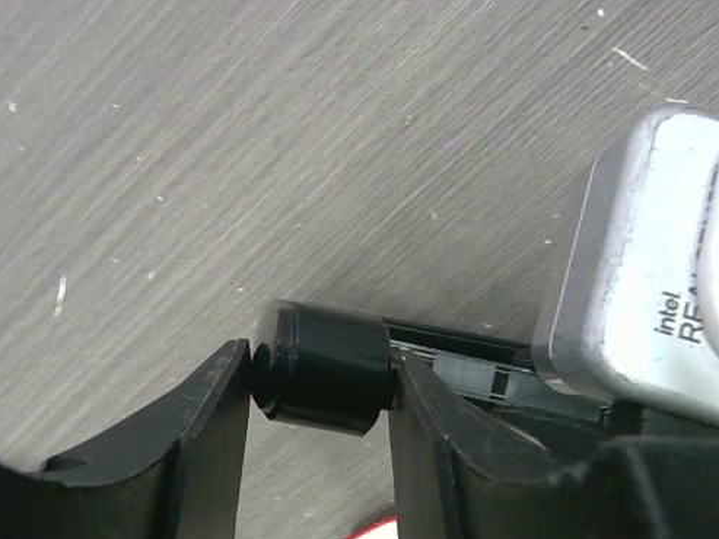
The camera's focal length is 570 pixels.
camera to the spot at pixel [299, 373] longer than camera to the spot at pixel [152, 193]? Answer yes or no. no
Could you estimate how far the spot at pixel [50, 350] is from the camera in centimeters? 31.4
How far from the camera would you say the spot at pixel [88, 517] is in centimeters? 4.6
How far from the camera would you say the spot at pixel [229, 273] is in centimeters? 29.1
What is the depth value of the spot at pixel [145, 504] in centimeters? 6.0
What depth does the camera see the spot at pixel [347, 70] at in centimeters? 28.6
